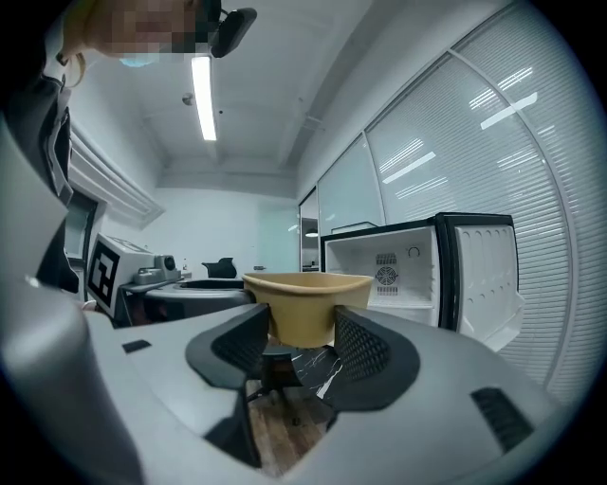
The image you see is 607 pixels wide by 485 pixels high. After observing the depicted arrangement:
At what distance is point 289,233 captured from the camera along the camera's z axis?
2850mm

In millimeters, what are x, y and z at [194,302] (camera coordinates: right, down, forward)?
(-84, 49, 89)

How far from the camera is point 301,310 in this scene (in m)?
0.10

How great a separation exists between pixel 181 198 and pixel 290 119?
243.4 centimetres

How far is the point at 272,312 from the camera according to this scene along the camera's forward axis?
0.10 meters

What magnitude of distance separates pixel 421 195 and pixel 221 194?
2.98 m

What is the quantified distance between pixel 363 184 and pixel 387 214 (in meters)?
0.41

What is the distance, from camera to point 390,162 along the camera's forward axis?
957mm

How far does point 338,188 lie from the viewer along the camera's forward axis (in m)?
1.64

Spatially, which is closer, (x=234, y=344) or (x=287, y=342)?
(x=234, y=344)

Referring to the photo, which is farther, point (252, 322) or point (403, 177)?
point (403, 177)

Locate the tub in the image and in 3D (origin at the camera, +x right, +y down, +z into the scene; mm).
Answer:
[304, 302], at (1, 44, 94)

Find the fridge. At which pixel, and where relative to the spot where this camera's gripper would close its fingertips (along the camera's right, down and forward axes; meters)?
(399,274), offset (0.414, 0.097, 0.430)

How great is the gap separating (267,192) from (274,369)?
2854mm

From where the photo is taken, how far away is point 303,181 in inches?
106.80

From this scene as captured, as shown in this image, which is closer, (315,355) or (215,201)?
(315,355)

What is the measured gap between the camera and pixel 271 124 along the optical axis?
2.09 metres

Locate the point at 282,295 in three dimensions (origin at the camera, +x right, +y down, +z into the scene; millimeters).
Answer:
(-16, 40, 97)

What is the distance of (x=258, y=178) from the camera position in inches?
111.11
